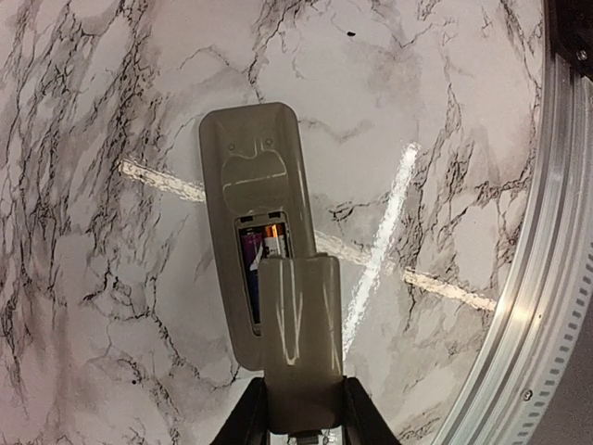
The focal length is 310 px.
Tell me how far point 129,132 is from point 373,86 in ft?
0.468

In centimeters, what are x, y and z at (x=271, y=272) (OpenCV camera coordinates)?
(-0.8, 1.1, 8.1)

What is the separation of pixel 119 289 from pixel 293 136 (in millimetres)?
125

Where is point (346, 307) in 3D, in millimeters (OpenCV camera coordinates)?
(24, 43, 168)

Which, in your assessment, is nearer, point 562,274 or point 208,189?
point 208,189

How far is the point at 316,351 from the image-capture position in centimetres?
8.3

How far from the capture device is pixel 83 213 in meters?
0.148

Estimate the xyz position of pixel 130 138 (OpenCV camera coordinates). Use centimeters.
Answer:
(-9.5, -5.0, 15.1)

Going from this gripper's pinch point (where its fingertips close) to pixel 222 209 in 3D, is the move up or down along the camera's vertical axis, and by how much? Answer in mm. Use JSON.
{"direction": "up", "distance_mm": 62}

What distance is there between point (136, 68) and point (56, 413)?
0.236 metres

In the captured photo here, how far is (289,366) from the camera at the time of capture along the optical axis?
0.268 feet

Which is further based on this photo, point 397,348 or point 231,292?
point 397,348

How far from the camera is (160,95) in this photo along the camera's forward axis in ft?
0.500

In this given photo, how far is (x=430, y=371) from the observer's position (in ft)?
0.581

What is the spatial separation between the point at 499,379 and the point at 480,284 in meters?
0.085

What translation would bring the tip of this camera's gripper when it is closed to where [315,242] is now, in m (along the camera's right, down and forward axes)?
(0.005, -0.047, 0.058)

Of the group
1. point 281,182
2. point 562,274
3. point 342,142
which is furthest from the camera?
point 562,274

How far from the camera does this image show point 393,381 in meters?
0.174

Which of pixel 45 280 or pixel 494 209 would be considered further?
pixel 494 209

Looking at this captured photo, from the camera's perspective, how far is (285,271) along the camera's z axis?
0.267 feet

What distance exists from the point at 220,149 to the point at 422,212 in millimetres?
117

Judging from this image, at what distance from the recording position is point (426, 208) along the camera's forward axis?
0.569ft

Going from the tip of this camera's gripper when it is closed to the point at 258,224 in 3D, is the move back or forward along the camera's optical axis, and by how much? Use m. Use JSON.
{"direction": "forward", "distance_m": 0.047}

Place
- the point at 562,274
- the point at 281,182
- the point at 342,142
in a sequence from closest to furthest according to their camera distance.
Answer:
the point at 281,182
the point at 342,142
the point at 562,274

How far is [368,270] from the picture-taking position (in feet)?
0.556

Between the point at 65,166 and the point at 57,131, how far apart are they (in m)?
0.024

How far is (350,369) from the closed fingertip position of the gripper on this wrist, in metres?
0.087
